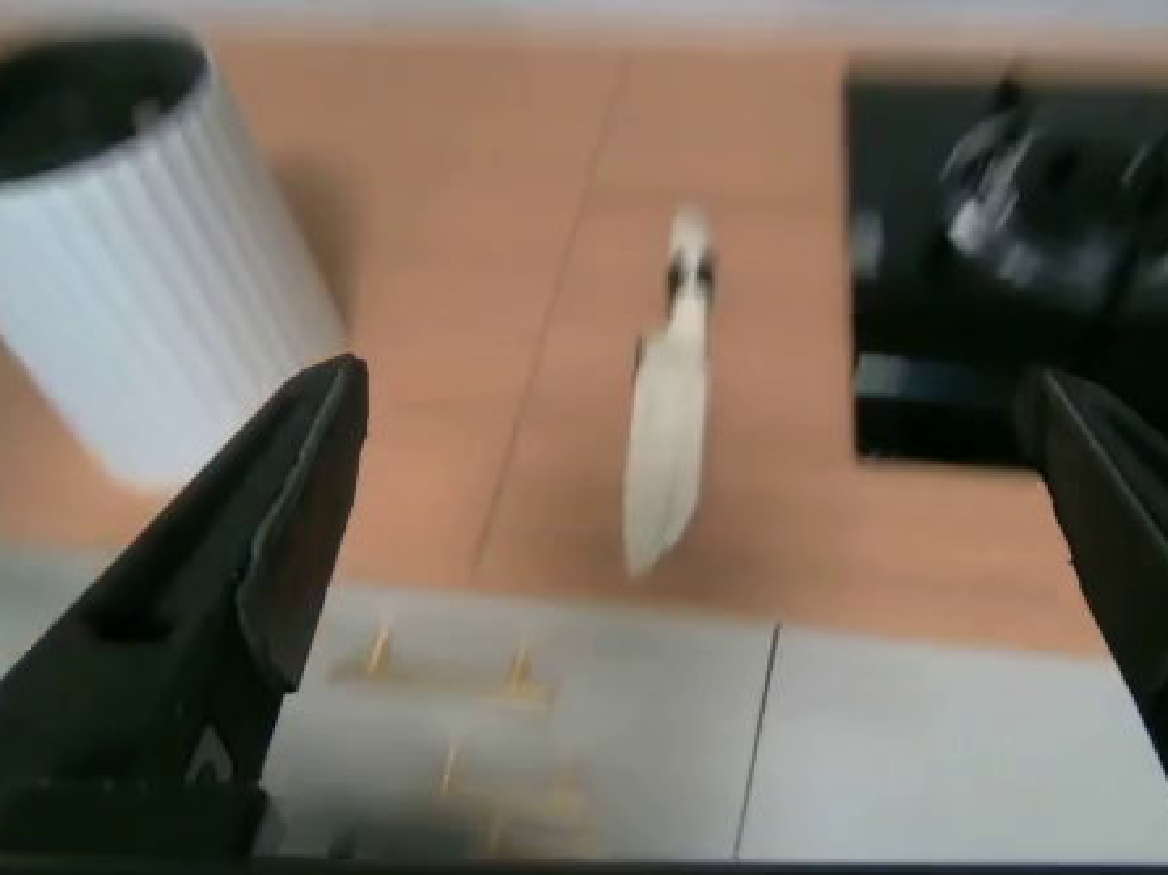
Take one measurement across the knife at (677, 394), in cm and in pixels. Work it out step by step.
Physical span ≈ 4.0 cm
Opposite edges: (636, 390), (706, 397)
Span in pixels = √((706 - 636)² + (397 - 390)²) = 70 px
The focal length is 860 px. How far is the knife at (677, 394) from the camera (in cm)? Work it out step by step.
Depth = focal length · physical span / span in pixels = 860 · 4.0 / 70 = 49.1 cm
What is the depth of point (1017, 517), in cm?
44.0
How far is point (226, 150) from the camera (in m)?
0.395
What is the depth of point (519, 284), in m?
0.574
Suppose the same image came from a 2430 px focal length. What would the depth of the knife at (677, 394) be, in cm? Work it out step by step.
Depth = focal length · physical span / span in pixels = 2430 · 4.0 / 70 = 138.9 cm
